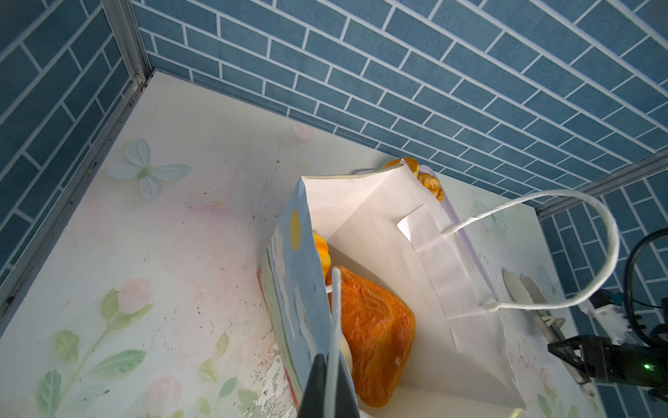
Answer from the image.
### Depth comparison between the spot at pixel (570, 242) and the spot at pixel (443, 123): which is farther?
spot at pixel (570, 242)

